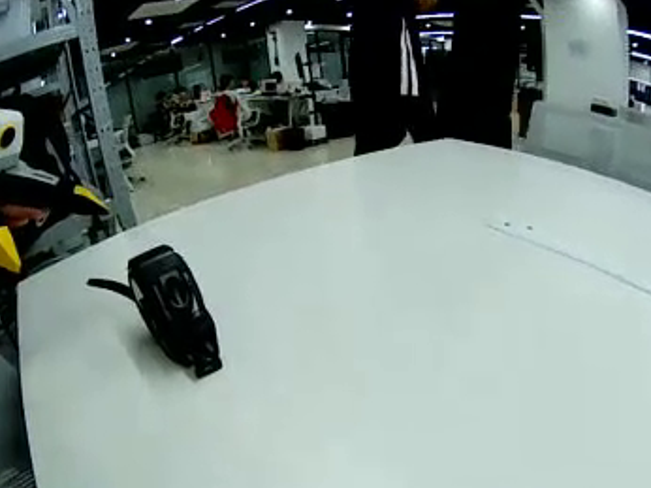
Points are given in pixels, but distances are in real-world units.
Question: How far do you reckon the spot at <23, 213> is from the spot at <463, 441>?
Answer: 0.463 m

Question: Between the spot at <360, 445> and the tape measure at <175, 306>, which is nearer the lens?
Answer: the spot at <360, 445>

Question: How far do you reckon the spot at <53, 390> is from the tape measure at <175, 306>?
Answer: 0.147 m

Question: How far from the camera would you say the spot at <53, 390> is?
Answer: 0.273 m

